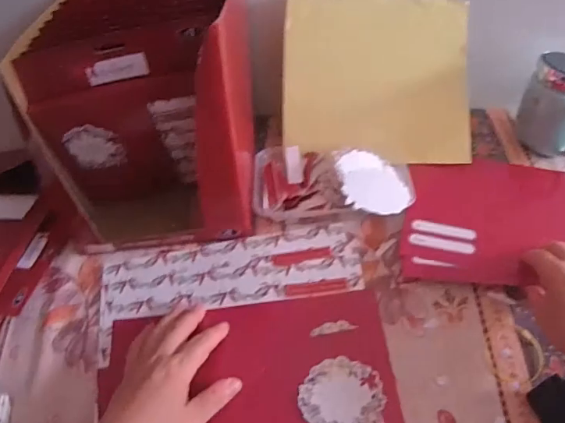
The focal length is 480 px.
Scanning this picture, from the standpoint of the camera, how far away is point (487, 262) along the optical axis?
44.0cm

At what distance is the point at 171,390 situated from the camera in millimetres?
344

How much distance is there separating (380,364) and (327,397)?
0.055 m

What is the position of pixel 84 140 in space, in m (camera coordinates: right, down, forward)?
(-0.198, -0.075, 0.448)

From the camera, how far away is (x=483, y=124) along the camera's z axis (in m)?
0.612

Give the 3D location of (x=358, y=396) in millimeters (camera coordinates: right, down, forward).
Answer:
(60, 153, 374)

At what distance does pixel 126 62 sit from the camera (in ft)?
1.280

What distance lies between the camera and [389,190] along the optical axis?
19.01 inches

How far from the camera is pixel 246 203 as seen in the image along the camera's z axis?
1.586ft

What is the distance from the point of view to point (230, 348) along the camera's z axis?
0.414m

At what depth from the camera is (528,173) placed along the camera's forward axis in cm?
53.0

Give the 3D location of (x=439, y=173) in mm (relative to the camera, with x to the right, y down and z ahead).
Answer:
(174, -45, 520)

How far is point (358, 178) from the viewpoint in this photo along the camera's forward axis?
49.1 centimetres
